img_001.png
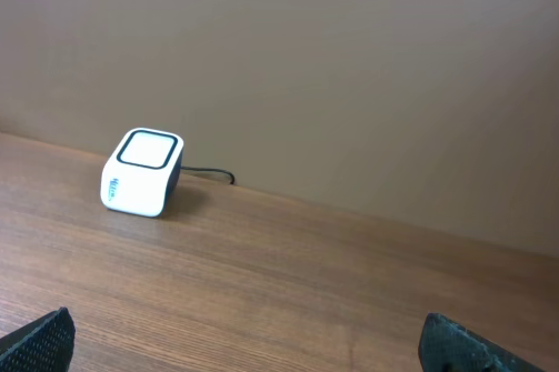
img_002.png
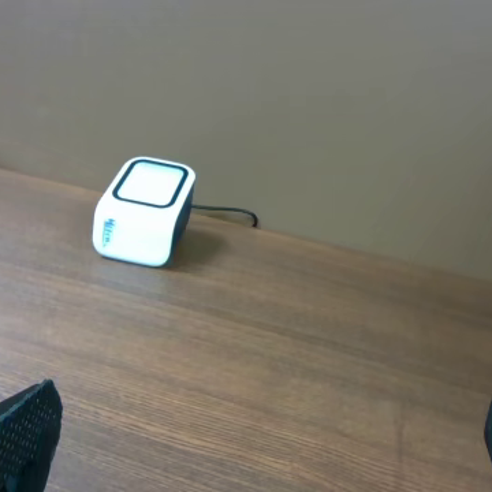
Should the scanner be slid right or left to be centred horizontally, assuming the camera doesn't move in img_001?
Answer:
Right.
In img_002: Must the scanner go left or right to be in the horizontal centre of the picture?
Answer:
Right.
